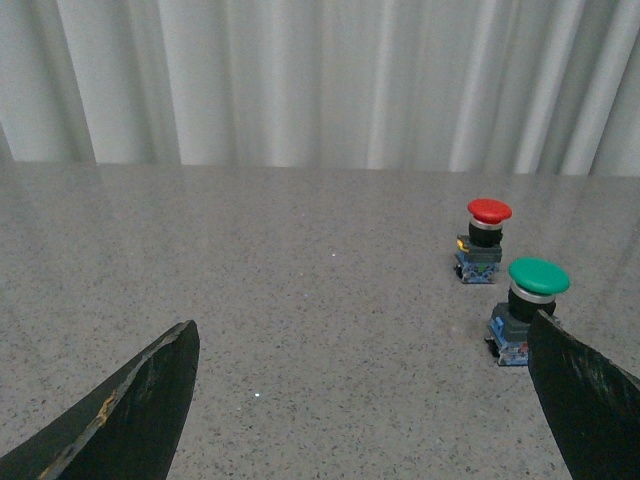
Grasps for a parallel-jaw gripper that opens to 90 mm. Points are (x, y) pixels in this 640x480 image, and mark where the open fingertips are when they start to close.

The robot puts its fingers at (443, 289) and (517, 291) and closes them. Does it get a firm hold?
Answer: No

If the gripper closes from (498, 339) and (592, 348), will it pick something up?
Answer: No

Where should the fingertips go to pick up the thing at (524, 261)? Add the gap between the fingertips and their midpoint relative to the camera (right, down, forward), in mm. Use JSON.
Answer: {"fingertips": [[489, 307], [565, 306]], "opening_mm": 56, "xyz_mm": [148, 43, 282]}

